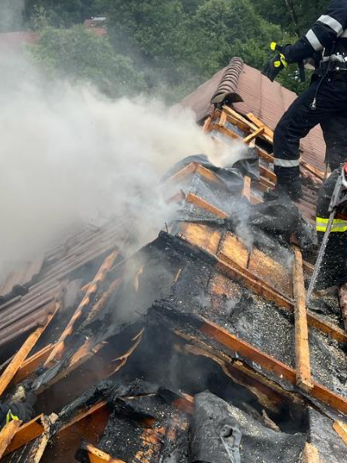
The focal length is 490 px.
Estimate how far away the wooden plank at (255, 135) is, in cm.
611.7
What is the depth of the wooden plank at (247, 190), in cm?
451.6
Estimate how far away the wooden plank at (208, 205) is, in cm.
365.6
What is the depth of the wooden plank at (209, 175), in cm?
416.8
